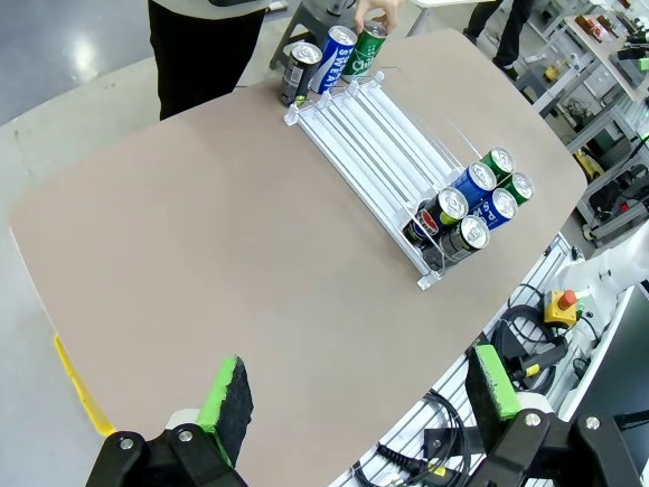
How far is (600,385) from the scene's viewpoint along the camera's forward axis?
78.4 cm

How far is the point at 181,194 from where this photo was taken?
1.895 ft

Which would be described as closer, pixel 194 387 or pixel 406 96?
pixel 194 387

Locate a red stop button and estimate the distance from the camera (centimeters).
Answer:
[560, 302], 83.8 centimeters

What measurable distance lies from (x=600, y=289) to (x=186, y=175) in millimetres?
947

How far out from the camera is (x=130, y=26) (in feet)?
5.881

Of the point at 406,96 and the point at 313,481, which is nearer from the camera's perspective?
the point at 313,481

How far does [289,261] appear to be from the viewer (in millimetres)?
591

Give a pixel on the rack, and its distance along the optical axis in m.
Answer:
(361, 124), 0.733 m

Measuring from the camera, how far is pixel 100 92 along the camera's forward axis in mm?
1583

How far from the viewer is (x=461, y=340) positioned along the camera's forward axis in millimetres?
631

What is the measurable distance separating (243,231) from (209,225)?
5.0cm

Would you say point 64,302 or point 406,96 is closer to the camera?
point 64,302

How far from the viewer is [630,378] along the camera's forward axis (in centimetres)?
82.5

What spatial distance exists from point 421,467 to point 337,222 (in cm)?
46.7

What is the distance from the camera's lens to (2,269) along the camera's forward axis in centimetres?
116.5

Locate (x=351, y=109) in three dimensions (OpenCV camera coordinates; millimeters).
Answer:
(52, -255, 741)

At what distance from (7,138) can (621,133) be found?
3.525m

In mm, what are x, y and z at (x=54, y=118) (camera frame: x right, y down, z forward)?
(-1196, -557, 1459)
